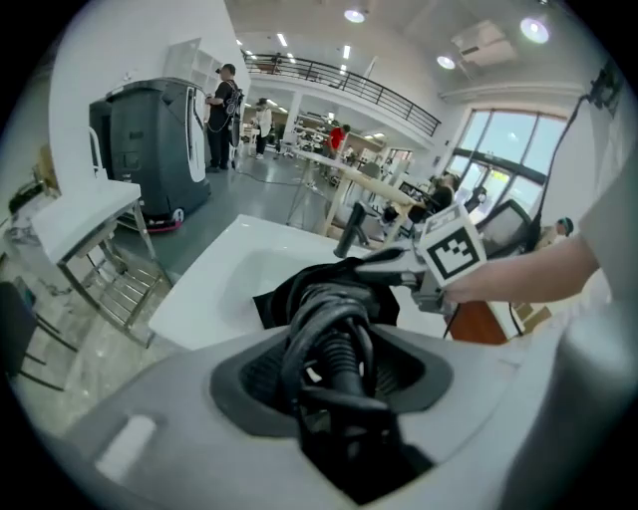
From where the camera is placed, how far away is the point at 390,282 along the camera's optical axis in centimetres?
22.8

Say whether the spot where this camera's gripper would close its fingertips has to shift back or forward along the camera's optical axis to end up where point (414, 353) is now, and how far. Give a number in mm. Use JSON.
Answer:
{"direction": "back", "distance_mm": 47}

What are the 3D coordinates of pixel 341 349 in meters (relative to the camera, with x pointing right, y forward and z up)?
(0.009, 0.087, -0.062)

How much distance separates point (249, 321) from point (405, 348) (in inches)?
11.08

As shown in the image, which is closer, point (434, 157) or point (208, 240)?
point (208, 240)

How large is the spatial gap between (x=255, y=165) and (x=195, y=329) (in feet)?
10.996

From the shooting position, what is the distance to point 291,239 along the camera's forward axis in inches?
18.13

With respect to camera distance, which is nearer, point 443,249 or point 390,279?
point 443,249

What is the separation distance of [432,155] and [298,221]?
592.2 cm

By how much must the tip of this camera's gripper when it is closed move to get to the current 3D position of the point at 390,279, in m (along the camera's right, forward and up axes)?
(0.092, 0.116, 0.011)

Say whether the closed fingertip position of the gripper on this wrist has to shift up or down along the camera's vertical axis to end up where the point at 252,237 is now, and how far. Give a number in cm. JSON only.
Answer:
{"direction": "up", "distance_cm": 9.7}

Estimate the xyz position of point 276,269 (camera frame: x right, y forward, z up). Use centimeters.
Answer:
(-15.0, 43.6, -5.0)

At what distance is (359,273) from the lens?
259mm

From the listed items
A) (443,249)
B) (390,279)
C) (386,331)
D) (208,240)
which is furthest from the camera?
(208,240)

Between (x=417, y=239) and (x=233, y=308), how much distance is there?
358 millimetres

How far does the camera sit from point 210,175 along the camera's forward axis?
168.5cm

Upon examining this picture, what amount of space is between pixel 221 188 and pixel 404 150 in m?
6.363

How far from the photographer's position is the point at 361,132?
468.8 cm

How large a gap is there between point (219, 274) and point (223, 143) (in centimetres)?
263.0

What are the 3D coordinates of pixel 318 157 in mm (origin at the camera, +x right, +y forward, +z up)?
(-55, 896, 623)

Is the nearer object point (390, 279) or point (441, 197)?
point (390, 279)

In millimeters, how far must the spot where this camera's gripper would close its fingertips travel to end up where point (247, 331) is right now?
211

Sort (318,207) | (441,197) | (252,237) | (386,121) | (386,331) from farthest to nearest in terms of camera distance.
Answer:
1. (386,121)
2. (318,207)
3. (441,197)
4. (252,237)
5. (386,331)

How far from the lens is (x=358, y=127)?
14.773ft

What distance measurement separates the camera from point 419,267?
18.8 cm

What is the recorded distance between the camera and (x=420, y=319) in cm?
38.7

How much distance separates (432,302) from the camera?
19.9 centimetres
